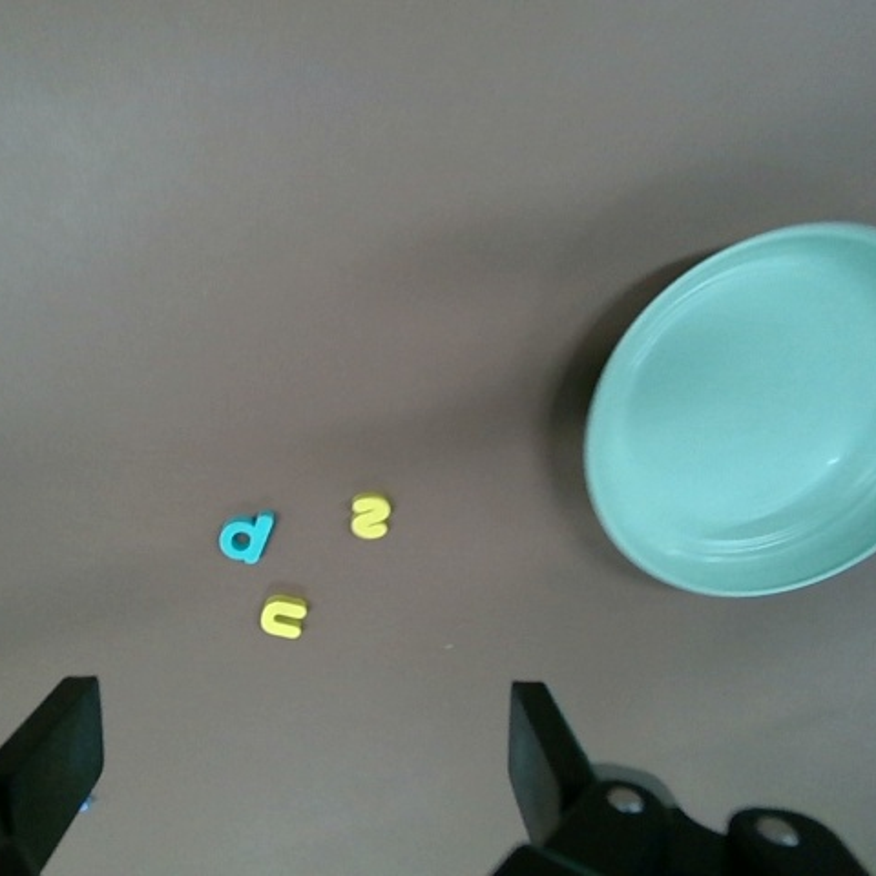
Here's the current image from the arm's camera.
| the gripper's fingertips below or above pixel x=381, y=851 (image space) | Above. |
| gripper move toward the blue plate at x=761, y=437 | 23.1 cm right, 3.7 cm up, 21.8 cm forward. |
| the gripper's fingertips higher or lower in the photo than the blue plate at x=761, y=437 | Lower. |
